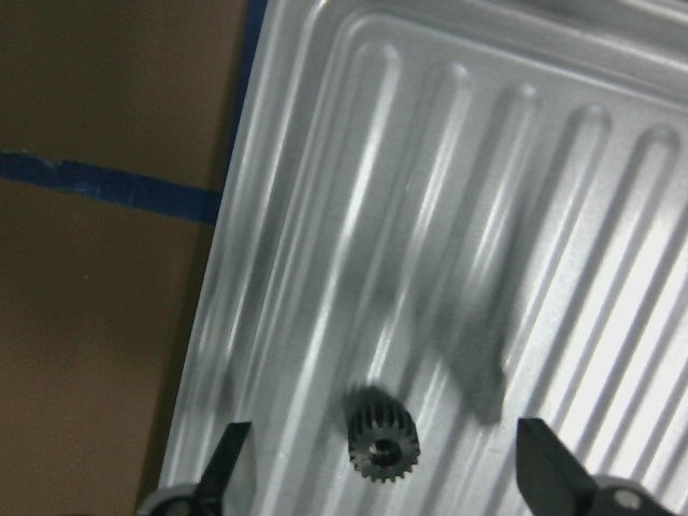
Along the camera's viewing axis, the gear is 14.7 centimetres out.
